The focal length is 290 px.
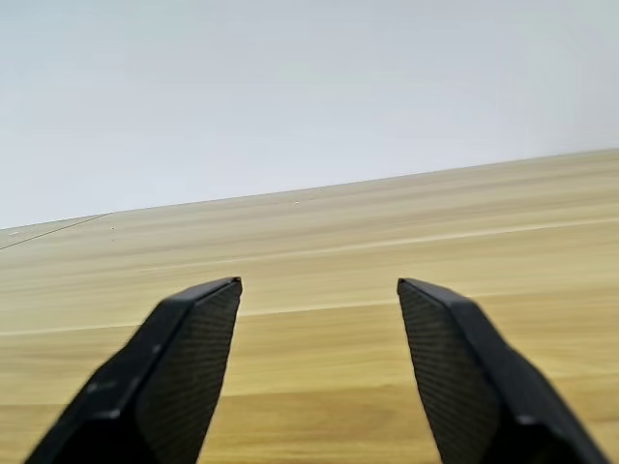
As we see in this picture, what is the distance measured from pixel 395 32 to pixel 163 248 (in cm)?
49.8

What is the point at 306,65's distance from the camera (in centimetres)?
49.5

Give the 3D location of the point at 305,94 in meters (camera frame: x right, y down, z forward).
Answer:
(-0.016, -0.271, 0.510)

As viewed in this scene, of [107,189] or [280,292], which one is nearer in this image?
[280,292]

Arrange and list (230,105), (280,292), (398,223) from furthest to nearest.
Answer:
(230,105)
(398,223)
(280,292)

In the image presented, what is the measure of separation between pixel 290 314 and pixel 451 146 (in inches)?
19.63

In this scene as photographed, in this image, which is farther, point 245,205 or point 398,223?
point 245,205

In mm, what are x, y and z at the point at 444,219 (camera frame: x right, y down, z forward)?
(160, -37, 361)

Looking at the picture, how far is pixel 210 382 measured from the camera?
0.256ft

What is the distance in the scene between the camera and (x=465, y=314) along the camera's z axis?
0.067 metres

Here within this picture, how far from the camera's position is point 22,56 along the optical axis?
49.9 centimetres

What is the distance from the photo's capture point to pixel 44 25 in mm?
479

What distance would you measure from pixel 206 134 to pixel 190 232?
19.6 cm

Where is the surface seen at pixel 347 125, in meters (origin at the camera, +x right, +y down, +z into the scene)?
(0.061, -0.227, 0.531)

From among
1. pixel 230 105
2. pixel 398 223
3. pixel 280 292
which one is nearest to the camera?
pixel 280 292

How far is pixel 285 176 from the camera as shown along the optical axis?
1.888 ft

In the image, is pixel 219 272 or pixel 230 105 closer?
pixel 219 272

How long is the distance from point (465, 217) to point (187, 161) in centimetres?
49.2

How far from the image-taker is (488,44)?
0.487m

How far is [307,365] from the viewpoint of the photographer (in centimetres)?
16.9

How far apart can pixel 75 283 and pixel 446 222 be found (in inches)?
17.43

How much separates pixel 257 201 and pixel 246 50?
256 mm

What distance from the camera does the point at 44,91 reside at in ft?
1.707
